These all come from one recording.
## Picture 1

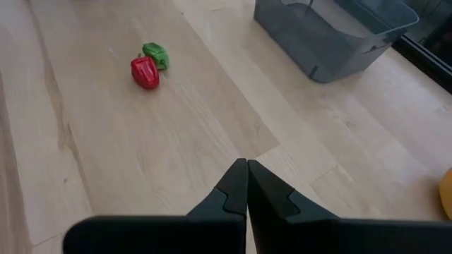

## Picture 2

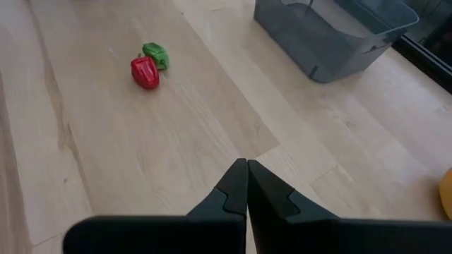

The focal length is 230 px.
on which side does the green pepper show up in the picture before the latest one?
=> left
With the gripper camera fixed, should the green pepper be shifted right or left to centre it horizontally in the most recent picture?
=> right
